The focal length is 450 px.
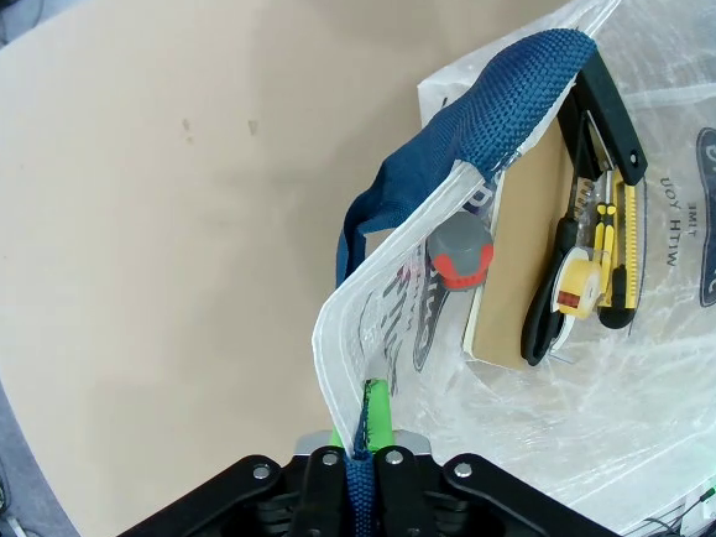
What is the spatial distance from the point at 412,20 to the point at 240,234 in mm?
230

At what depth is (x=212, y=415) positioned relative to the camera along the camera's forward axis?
0.380 m

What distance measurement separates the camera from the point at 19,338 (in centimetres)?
35.3

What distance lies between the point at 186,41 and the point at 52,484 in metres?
0.482

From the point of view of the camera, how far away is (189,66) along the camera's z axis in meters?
0.330

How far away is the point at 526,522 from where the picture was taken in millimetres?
76

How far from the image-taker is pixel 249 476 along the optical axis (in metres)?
0.095

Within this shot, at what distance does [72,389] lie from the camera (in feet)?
1.203

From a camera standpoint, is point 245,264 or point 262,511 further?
point 245,264

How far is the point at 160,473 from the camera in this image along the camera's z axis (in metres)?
0.388

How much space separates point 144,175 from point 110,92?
0.083m

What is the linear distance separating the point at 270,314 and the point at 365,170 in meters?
0.143

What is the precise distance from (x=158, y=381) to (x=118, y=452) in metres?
0.102

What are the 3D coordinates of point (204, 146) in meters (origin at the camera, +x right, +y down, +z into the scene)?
(-0.125, -0.099, 0.343)

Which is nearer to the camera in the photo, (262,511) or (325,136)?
(262,511)

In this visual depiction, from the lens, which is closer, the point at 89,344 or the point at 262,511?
the point at 262,511

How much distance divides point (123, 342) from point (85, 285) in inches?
2.43

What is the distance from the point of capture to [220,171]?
347 millimetres

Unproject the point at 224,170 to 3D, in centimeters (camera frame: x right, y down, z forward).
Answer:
(-10.8, -8.0, 34.7)

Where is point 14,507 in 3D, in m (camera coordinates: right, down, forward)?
(-1.315, 0.903, 1.164)

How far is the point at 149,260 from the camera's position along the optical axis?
1.162 ft
